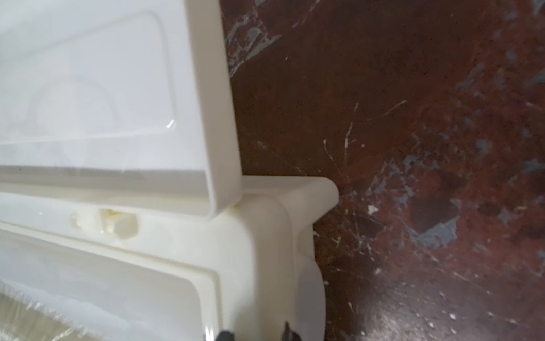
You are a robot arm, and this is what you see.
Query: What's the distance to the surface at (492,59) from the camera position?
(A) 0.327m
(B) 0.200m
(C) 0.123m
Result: C
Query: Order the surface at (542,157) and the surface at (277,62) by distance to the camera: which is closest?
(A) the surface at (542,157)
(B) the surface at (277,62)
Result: A
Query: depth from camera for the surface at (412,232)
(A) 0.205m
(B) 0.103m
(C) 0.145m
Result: C
